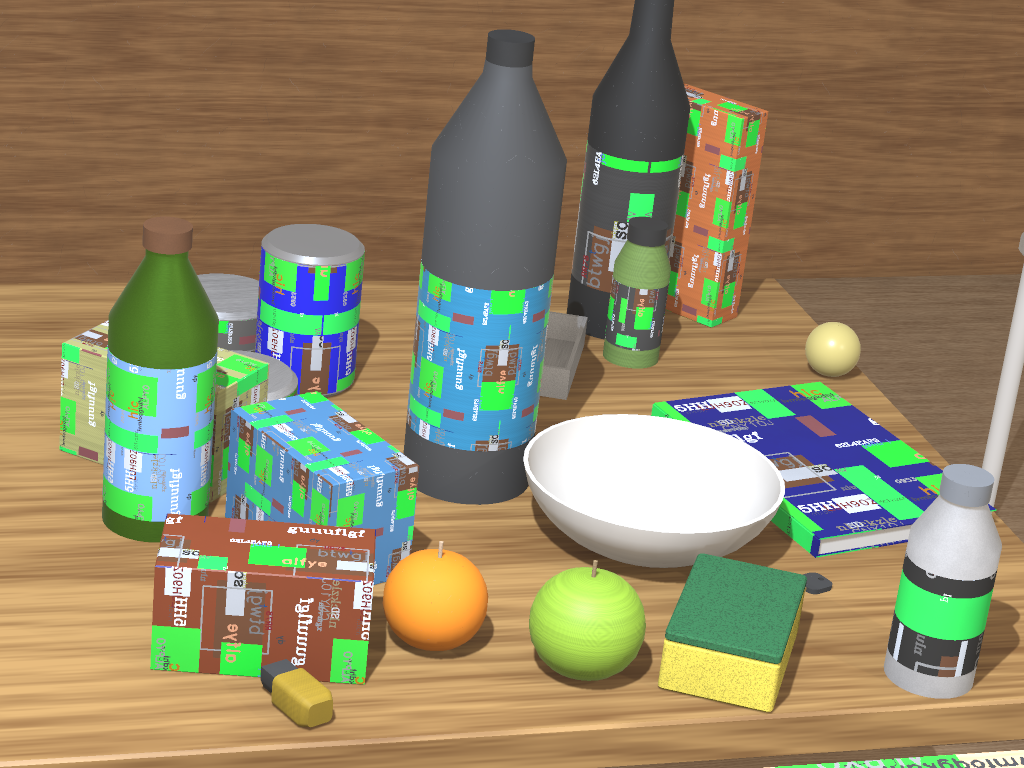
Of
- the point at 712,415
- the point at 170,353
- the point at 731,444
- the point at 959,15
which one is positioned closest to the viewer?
the point at 170,353

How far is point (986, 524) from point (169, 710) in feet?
1.58

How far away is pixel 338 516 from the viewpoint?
1.41 meters

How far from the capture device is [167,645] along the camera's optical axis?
1333 mm

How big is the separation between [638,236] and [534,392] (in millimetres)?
253

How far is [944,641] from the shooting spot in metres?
1.38

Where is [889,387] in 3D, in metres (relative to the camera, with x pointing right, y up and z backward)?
(0.629, -0.006, -3.905)

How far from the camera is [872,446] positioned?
1.68m

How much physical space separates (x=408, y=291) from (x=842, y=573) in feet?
1.69

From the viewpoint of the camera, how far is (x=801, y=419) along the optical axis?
67.49 inches

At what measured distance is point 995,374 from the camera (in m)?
4.00

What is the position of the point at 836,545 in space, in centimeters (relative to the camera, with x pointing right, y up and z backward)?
(21.5, -10.7, -155.6)

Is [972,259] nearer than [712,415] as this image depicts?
No

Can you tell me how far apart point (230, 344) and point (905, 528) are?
20.35 inches

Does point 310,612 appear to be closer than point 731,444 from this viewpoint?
Yes

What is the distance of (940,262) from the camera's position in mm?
4404

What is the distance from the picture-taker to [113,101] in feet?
12.46

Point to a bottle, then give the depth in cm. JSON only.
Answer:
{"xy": [485, 284], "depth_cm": 150.3}
